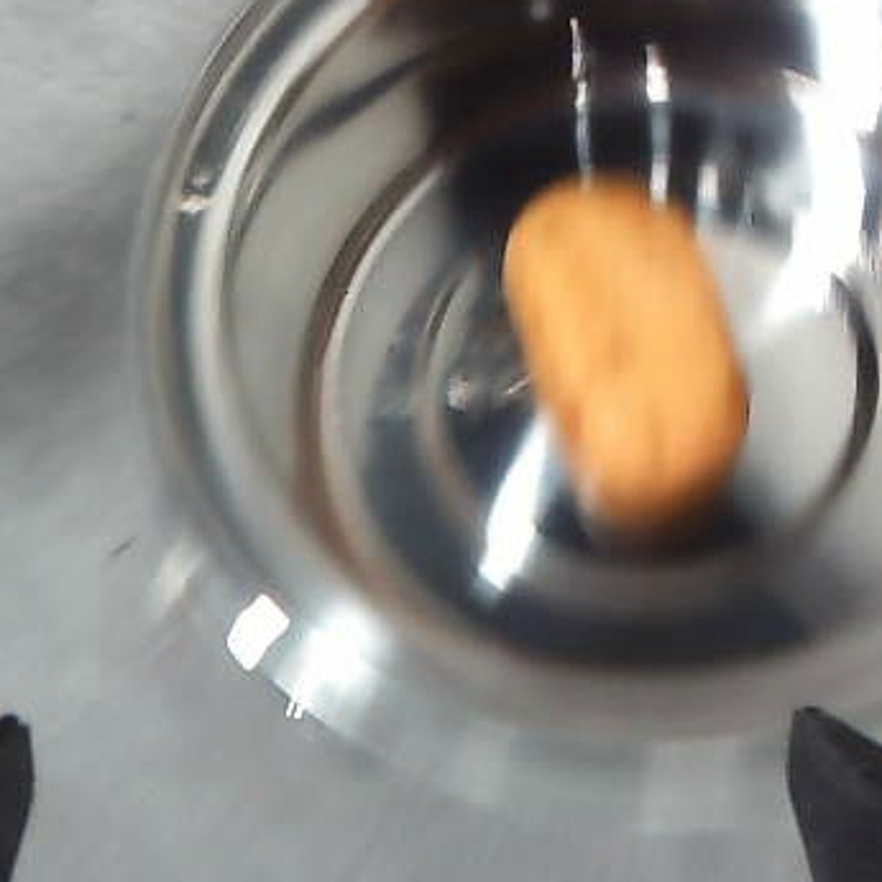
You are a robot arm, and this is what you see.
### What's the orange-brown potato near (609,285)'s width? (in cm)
5.0 cm

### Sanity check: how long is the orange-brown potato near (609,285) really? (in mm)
95 mm

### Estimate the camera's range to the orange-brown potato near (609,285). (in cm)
29.2 cm

